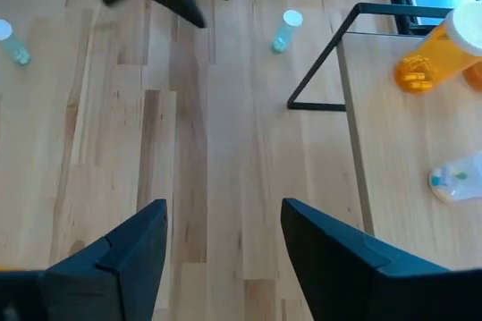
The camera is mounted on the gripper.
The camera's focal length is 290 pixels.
If the orange vial at (x=447, y=53) is tapped gently on its left side as the camera sees it, so it shifts a bit, are the white cap at (x=0, y=29) and the orange vial at (x=447, y=53) further apart or closer together afterwards?
=> further apart
Would a camera move just long enough to touch the orange vial at (x=447, y=53) be too short to touch the white cap at (x=0, y=29)?
=> yes
Suppose the frame gets spun around a half turn. Would the orange vial at (x=447, y=53) then be to the right or left of the white cap at (x=0, y=29)?
=> left
Towing the white cap at (x=0, y=29) and the orange vial at (x=447, y=53) away from the lens together, is the white cap at (x=0, y=29) the trailing one?
=> no
